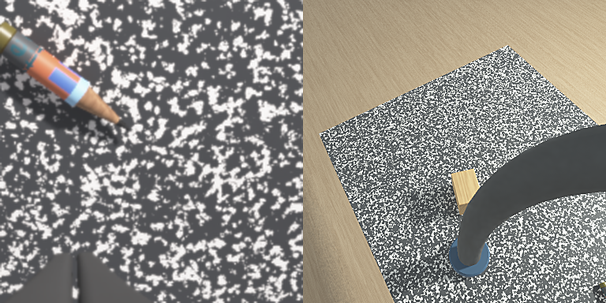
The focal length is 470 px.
Relative to the camera, is the surface at (199, 233) farther off than the marker at (50, 72)?
(1) No (2) Yes
(2) Yes
I'd like the distance from the camera to the surface at (13, 240).
(1) 277 mm (2) 635 mm (3) 420 mm (4) 183 mm
(1) 277 mm
Find the distance between the surface at (60, 77) and the surface at (199, 233).
(1) 19 mm (2) 128 mm (3) 36 mm (4) 68 mm
(2) 128 mm
Measure the marker at (50, 72) to the surface at (10, 80), straight line.
(1) 28 mm (2) 49 mm
(1) 28 mm
At what distance from the camera does the surface at (227, 299) appear?
(1) 313 mm (2) 555 mm
(1) 313 mm
Which object, the surface at (140, 278) or the surface at (10, 80), has more distance to the camera?
(1) the surface at (140, 278) (2) the surface at (10, 80)
(1) the surface at (140, 278)
As seen in the photo, which lies farther from the camera: the surface at (194, 222) or the surface at (60, 77)?
(1) the surface at (194, 222) (2) the surface at (60, 77)
(1) the surface at (194, 222)
